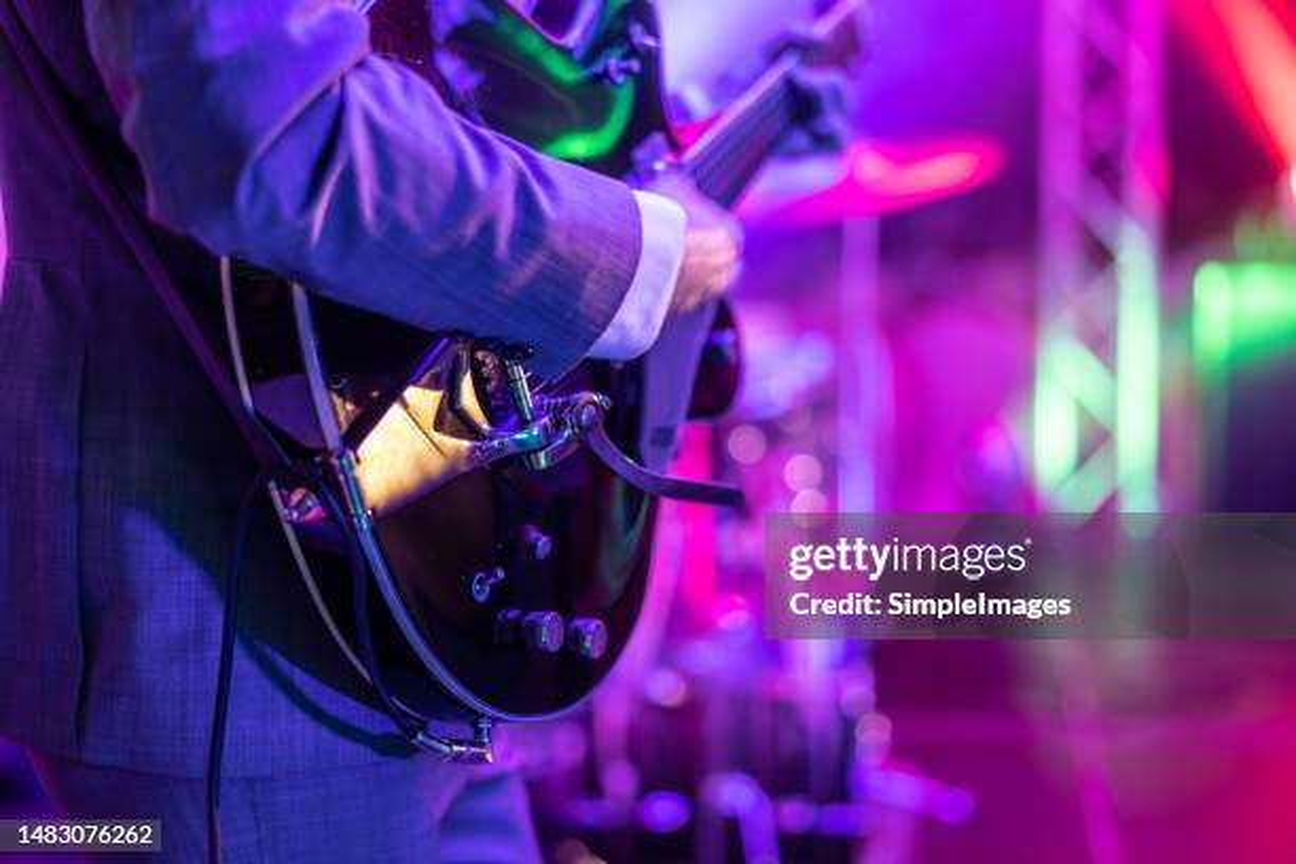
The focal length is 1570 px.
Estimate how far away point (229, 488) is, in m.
0.838
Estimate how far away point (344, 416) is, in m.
0.816
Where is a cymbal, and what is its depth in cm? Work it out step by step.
Location: (871, 181)
Endpoints: (742, 204), (1002, 155)
Apparent size = sqrt((1002 - 742)**2 + (204 - 155)**2) = 265 px
True size ~ 41.7 cm
Distance = focal length * true size / apparent size = 1570 * 41.7 / 265 = 247.1 cm
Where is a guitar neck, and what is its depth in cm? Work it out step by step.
Location: (744, 134)
Endpoints: (702, 191), (799, 58)
Apparent size = sqrt((799 - 702)**2 + (191 - 58)**2) = 165 px
True size ~ 13.6 cm
Distance = focal length * true size / apparent size = 1570 * 13.6 / 165 = 129.4 cm
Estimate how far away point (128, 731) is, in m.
0.826
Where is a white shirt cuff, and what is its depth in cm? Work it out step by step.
Location: (646, 282)
Endpoints: (623, 358), (672, 202)
Apparent size = sqrt((672 - 623)**2 + (358 - 202)**2) = 164 px
True size ~ 9.1 cm
Distance = focal length * true size / apparent size = 1570 * 9.1 / 164 = 87.1 cm
